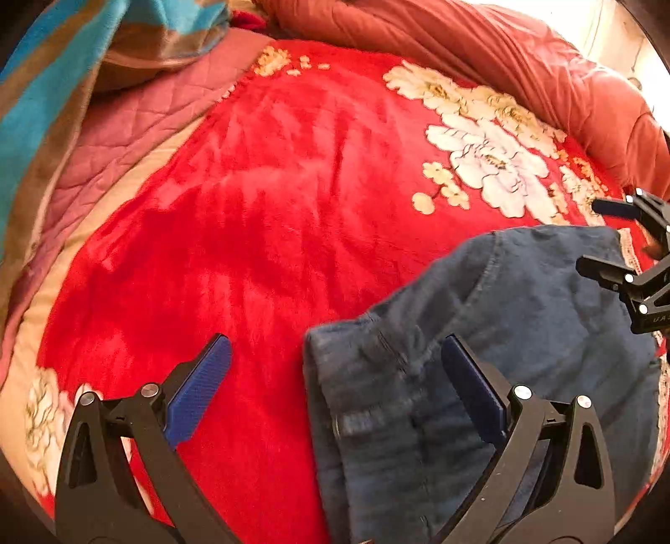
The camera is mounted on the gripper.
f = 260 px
<question>At what distance from the camera does the point at (277, 463) appear? No need to be exact.</question>
<answer>It's about 89 millimeters away.</answer>
<question>What's the z-distance of the point at (361, 64) from the camera? No need to be exact.</question>
<answer>The camera is 286 millimeters from the point at (361, 64).</answer>
<question>How much further from the camera does the point at (258, 209) appear to be than the point at (355, 451)? No need to be exact.</question>
<answer>by 61 millimeters</answer>
<question>The point at (448, 204) vs the point at (442, 406): is the first one nearer the camera?</question>
<answer>No.</answer>
<question>How far off is the point at (452, 168) from whoever took this picture? No need to be exact.</question>
<answer>The point at (452, 168) sits about 191 millimeters away.</answer>
<question>How far off is the point at (442, 406) from the point at (355, 451)? No need to be exact.</question>
<answer>About 41 millimeters.</answer>
